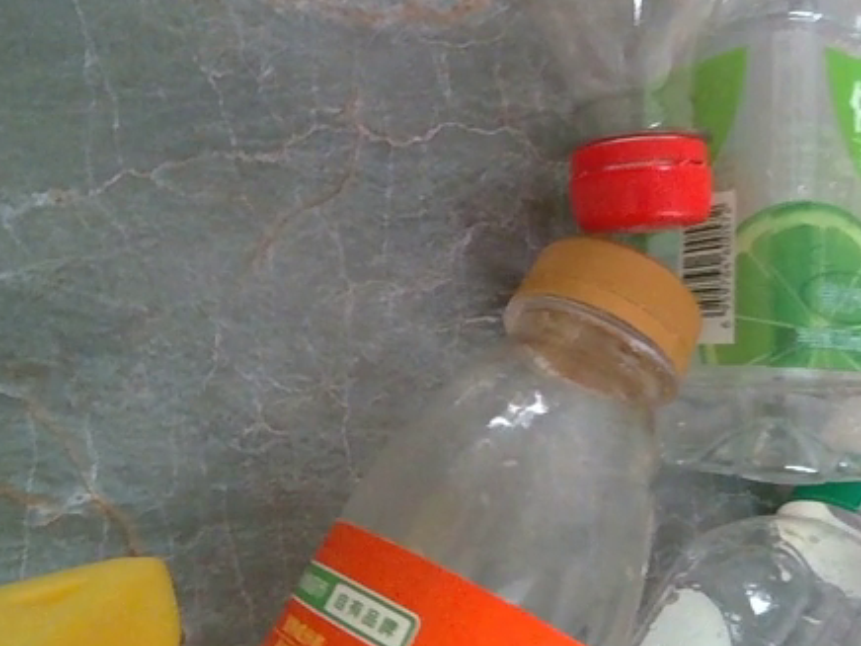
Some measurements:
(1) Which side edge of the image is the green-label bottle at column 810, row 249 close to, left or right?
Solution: Right.
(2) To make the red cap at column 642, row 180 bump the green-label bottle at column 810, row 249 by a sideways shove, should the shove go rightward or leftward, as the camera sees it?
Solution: Rightward.
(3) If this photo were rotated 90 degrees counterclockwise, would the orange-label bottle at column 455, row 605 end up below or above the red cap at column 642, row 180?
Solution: Below.
